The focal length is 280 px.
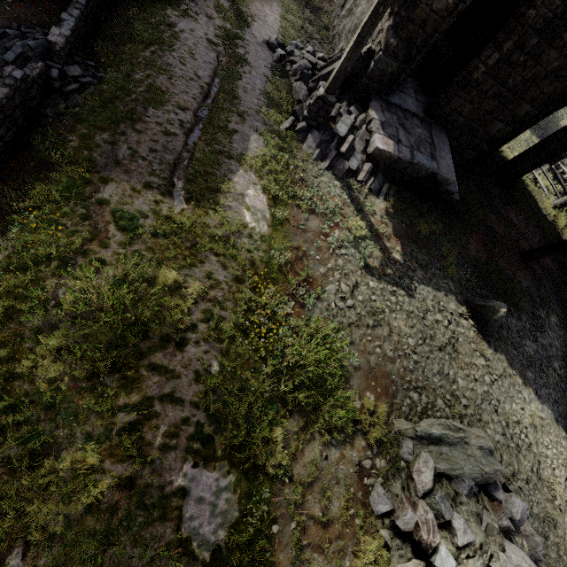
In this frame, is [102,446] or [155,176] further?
[155,176]

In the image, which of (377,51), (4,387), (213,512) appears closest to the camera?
(4,387)

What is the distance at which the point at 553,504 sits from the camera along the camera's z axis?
24.4ft

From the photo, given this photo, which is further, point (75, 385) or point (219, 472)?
point (219, 472)

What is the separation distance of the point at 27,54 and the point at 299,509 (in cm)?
978

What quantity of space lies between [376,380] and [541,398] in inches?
270

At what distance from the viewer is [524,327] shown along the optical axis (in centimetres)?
1017

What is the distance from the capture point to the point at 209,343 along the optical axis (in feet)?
16.5

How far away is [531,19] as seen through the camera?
7355 mm

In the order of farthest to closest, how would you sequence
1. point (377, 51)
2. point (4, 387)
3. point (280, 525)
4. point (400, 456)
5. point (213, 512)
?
point (377, 51) → point (400, 456) → point (280, 525) → point (213, 512) → point (4, 387)

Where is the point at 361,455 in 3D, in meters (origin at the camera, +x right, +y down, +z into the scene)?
(1.52, 3.35, 5.51)

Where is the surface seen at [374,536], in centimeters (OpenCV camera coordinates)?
(158, 441, 495)

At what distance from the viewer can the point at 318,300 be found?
21.5ft

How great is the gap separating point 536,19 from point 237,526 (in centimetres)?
1308

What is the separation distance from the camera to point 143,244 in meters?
5.23

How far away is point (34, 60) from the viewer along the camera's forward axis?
551 centimetres

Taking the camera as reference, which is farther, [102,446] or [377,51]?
[377,51]

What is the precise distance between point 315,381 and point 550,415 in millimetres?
8727

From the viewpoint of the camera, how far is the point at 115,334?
4402mm

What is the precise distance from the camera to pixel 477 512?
5.62 metres

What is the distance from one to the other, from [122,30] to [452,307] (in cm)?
1168

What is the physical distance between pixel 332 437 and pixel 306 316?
2390mm

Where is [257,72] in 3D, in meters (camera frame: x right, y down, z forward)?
(-0.80, -6.46, 8.66)
